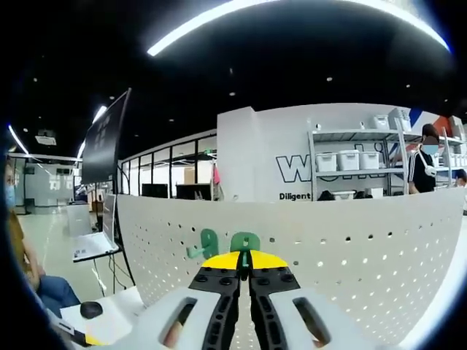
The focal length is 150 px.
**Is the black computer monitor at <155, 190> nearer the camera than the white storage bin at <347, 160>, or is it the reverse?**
The white storage bin

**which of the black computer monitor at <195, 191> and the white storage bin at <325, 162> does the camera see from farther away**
The black computer monitor

